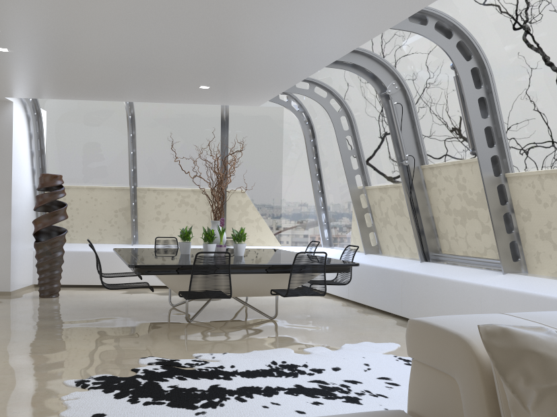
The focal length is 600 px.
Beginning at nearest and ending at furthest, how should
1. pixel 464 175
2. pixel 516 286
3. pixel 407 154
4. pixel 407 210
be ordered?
pixel 516 286
pixel 464 175
pixel 407 154
pixel 407 210

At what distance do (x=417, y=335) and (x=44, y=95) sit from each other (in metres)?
7.53

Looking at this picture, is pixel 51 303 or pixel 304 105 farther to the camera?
pixel 304 105

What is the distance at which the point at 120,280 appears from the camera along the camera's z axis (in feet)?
33.0

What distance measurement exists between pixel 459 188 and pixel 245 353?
10.2 ft

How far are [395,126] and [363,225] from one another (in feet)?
6.87

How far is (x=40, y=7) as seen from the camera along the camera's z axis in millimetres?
4859

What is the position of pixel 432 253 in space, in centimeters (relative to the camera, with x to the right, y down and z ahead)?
(191, 56, 739)

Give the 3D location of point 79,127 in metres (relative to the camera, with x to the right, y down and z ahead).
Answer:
(-3.31, -1.35, 10.03)

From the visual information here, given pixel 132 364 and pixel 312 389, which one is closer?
pixel 312 389

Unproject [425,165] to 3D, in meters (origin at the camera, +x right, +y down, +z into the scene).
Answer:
(1.77, -0.52, 7.21)

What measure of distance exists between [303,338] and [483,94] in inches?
120

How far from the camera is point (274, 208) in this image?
419 inches

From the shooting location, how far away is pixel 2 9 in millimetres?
4945

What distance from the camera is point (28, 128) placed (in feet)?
31.8

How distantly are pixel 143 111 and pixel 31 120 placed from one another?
5.75 ft

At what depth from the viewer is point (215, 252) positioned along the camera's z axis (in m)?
5.62

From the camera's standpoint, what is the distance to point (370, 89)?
794 cm

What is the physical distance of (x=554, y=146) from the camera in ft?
17.5

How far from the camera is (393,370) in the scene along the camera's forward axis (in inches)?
191

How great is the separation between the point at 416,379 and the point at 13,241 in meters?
8.10

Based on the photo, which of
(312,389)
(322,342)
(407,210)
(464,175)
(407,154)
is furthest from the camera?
(407,210)

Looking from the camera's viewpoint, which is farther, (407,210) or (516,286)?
(407,210)
